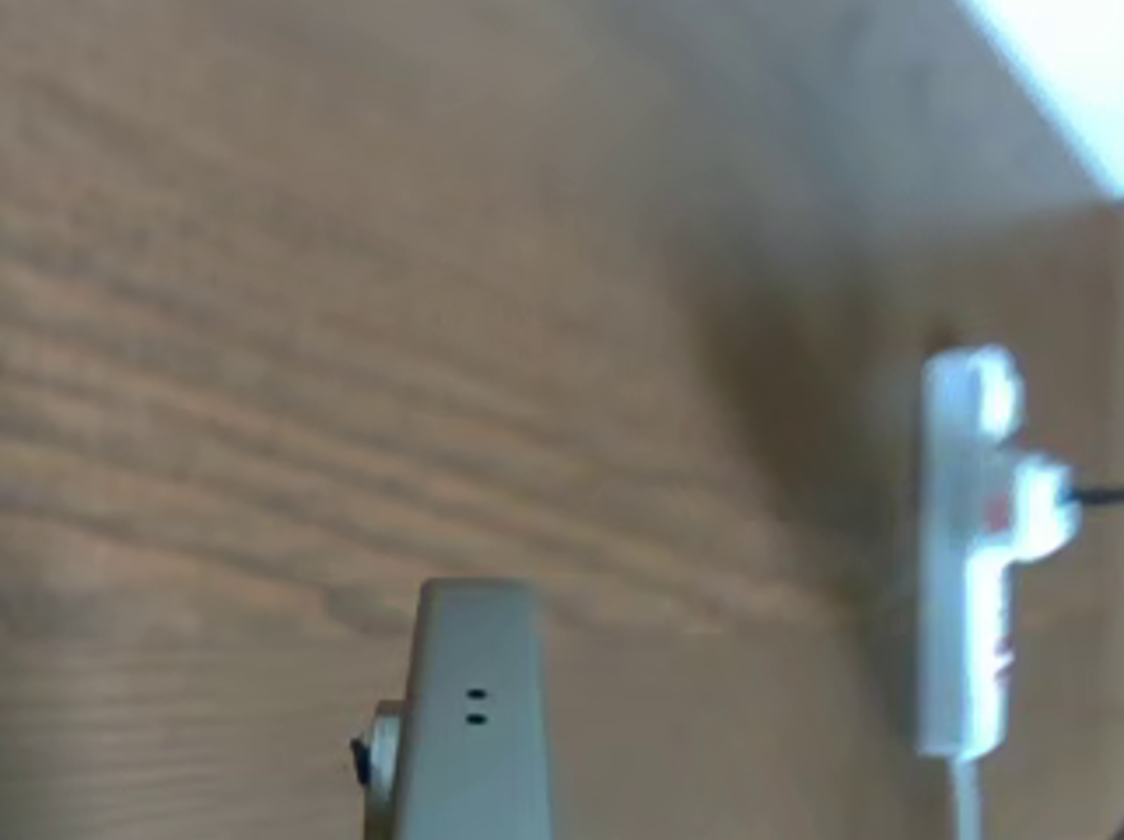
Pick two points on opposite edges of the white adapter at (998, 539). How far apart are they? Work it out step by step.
Real span ≈ 20.4 cm
Opposite edges: (995, 744), (1001, 352)
Span in pixels = √((1001 - 995)² + (744 - 352)²) = 392 px
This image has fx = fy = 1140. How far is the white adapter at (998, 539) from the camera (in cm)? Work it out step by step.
Depth = focal length × real span / span in pixels = 1140 × 20.4 / 392 = 59.3 cm
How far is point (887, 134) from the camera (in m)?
0.545
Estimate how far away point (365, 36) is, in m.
0.279
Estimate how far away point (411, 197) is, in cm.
29.3
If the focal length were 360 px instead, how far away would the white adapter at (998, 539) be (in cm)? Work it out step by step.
Depth = focal length × real span / span in pixels = 360 × 20.4 / 392 = 18.7 cm
